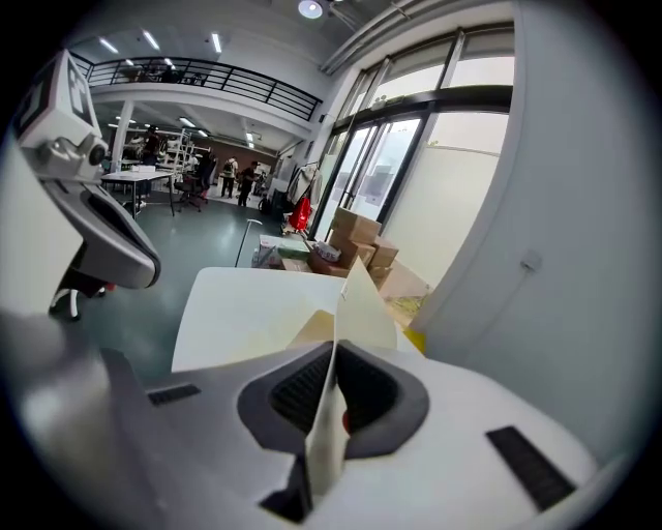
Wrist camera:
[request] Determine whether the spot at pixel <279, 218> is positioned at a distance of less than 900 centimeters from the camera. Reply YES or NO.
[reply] YES
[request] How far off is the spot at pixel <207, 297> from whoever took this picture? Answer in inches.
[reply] 12 inches
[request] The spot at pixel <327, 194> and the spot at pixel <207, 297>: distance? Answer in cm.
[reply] 285 centimeters
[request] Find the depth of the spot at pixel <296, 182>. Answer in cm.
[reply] 256 centimeters
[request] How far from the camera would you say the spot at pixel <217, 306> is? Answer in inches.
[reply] 12 inches
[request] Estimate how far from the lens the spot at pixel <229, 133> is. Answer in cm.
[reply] 364 centimeters
